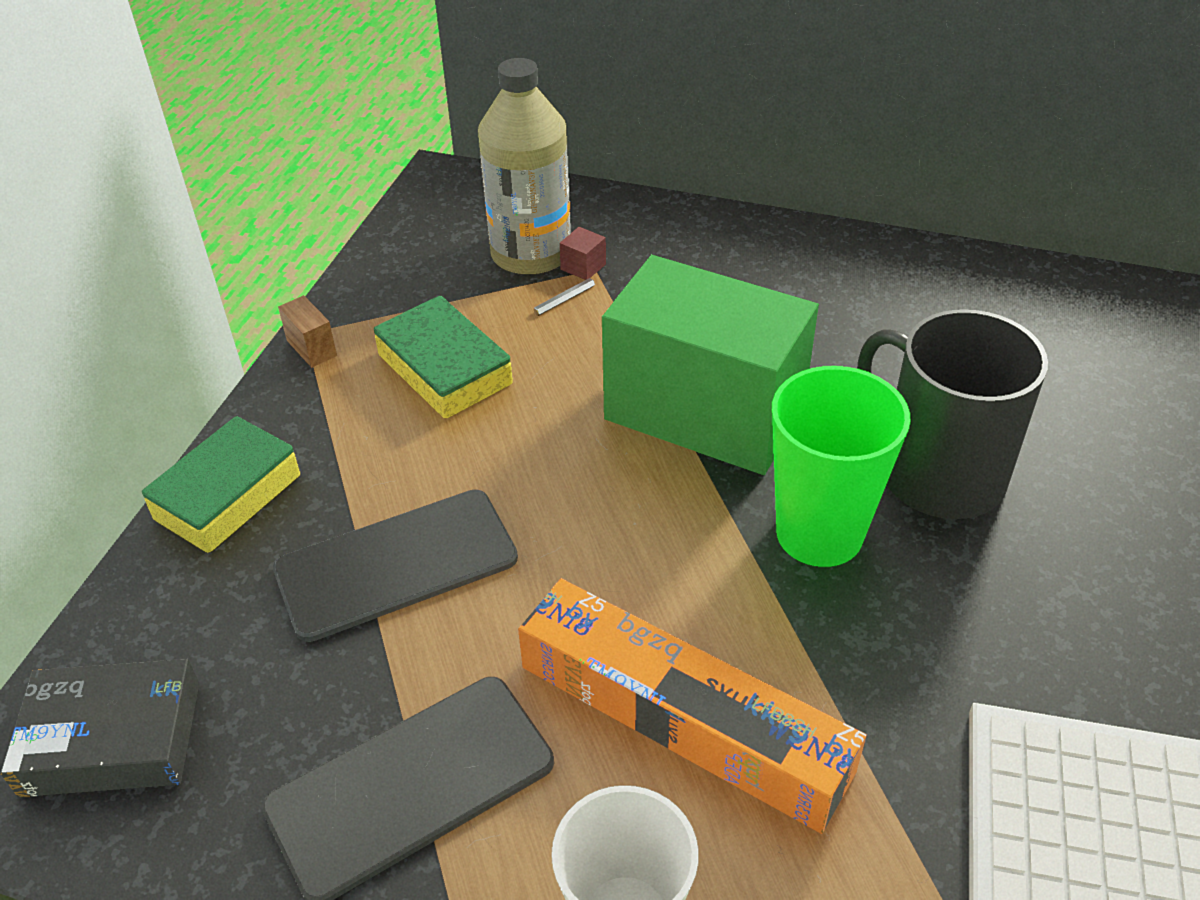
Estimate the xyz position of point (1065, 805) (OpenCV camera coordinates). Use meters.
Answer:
(0.252, 0.192, 0.649)

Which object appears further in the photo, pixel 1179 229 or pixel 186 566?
pixel 1179 229

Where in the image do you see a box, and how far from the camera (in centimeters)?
(702, 359), 79.8 centimeters

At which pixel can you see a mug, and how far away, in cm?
(956, 428), 75.7 cm

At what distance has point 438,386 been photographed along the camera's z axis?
874 mm

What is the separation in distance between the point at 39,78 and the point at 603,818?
2.795ft

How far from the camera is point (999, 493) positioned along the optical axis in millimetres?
811

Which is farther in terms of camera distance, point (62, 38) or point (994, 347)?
point (62, 38)

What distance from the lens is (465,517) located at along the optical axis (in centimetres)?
81.2

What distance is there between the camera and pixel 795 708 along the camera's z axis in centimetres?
66.5

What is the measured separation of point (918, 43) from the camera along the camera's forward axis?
1033 mm

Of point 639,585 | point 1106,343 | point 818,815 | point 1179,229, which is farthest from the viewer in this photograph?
point 1179,229

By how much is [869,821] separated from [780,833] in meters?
0.050

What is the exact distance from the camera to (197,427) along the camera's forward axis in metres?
1.422

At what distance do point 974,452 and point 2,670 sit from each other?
0.948 metres

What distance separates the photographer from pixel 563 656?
69.6 centimetres

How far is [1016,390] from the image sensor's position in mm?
807

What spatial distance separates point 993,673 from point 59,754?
545 mm

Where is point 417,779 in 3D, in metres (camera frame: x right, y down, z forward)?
(-0.103, 0.186, 0.676)
